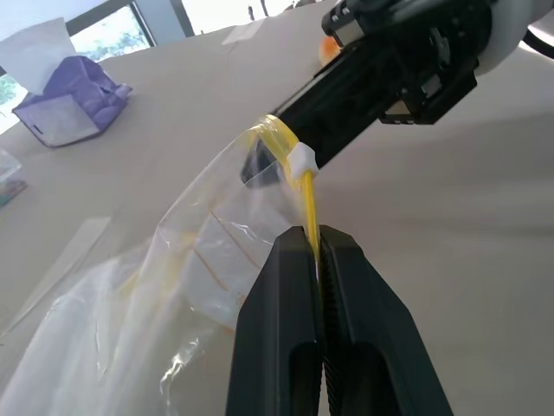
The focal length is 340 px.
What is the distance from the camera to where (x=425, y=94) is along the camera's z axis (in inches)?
5.25

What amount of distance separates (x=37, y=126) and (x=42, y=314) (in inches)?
11.95

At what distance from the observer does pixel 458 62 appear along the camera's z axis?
0.129 m

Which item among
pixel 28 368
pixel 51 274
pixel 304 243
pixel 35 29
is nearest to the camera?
pixel 304 243

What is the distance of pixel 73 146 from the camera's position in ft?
1.444

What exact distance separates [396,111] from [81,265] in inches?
9.49

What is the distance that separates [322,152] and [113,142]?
0.356 metres

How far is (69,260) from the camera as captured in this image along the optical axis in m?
0.266

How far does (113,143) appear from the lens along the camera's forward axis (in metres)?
0.404

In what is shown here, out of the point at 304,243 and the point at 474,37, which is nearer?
the point at 304,243

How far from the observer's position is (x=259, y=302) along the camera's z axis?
0.068m

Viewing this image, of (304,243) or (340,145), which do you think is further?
(340,145)

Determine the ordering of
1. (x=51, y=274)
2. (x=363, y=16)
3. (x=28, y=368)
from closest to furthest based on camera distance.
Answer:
(x=363, y=16)
(x=28, y=368)
(x=51, y=274)

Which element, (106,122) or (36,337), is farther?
(106,122)

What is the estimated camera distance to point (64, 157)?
16.55 inches

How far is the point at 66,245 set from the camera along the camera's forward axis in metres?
0.281

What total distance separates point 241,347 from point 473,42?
0.135 metres

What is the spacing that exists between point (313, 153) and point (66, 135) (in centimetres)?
43.0

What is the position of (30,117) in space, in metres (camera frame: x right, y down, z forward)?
(-0.306, -0.117, 0.419)

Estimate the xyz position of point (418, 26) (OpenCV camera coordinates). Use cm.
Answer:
(5.0, -6.6, 12.0)

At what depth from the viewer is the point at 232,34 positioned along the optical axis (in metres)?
0.581

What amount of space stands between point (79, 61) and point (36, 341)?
37.6 centimetres

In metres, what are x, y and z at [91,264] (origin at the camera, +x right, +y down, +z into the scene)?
(-0.138, 0.039, 0.252)
